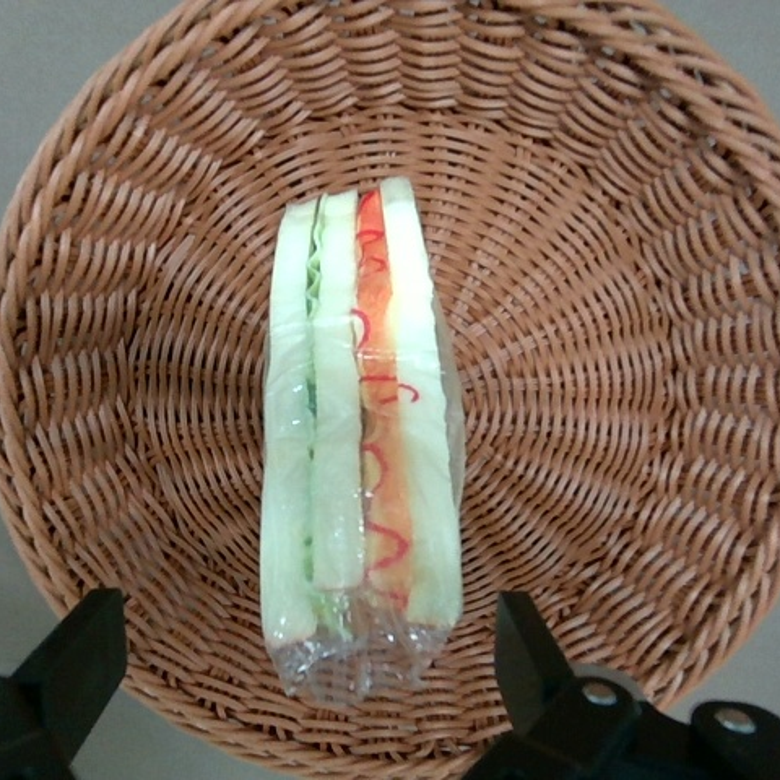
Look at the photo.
In the left-right direction, how far is the sandwich at pixel <358, 439> from the fingers?
Right: 0.011 meters.
How much does the wrist need to advance for the fingertips to be even with the basket at pixel <618, 390>?
a) 0.042 meters b) 0.420 meters c) 0.091 meters d) 0.195 meters
c
left/right distance from the fingertips to the basket at pixel <618, 390>
a) right: 0.113 meters b) left: 0.113 meters
a
